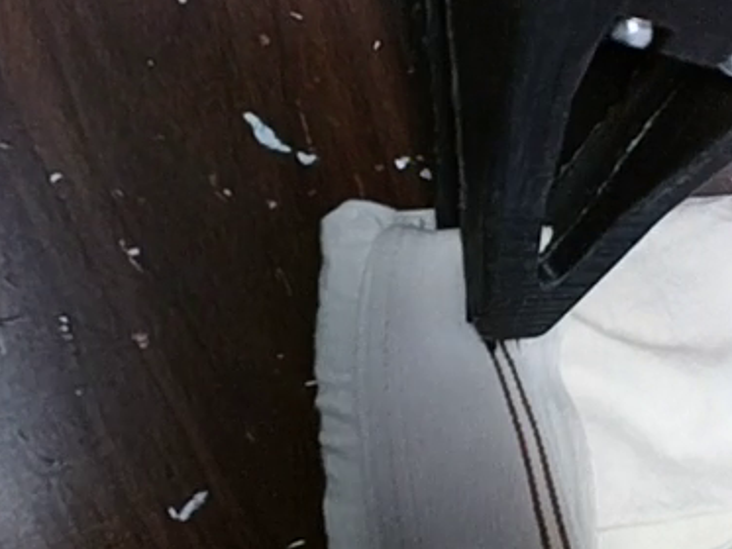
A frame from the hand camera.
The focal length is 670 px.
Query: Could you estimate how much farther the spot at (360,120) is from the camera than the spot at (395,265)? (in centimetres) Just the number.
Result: 2.1
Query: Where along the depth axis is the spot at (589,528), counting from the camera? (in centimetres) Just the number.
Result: 11.4
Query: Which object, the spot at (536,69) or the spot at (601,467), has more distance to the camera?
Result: spot at (601,467)
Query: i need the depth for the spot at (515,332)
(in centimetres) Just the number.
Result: 12.0
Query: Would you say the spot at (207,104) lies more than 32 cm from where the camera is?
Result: No.
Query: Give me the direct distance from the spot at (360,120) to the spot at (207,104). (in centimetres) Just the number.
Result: 3.3
